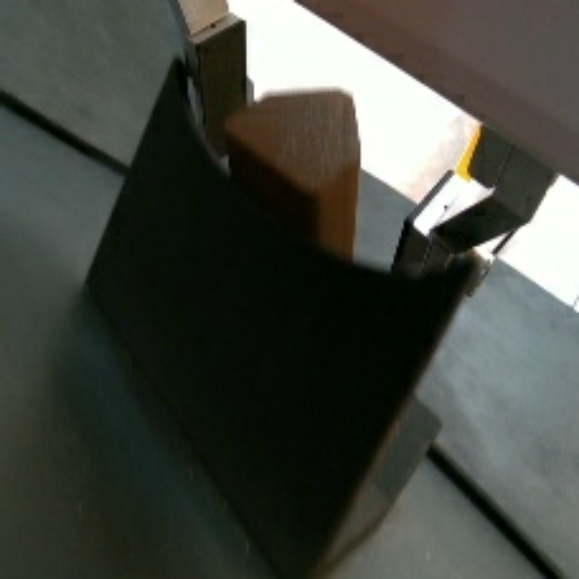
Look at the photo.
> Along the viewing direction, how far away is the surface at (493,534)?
~25.3 cm
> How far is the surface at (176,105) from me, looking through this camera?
~14.1 cm
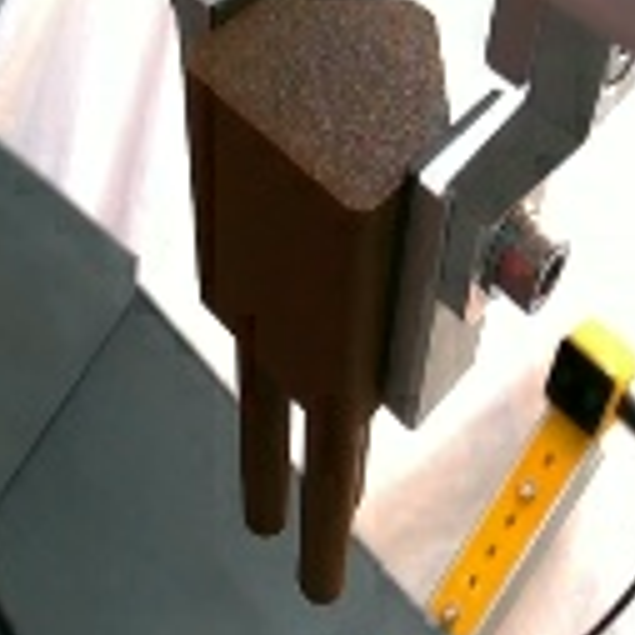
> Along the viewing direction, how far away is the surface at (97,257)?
~58.3 cm
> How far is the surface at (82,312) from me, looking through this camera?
~56.1 cm
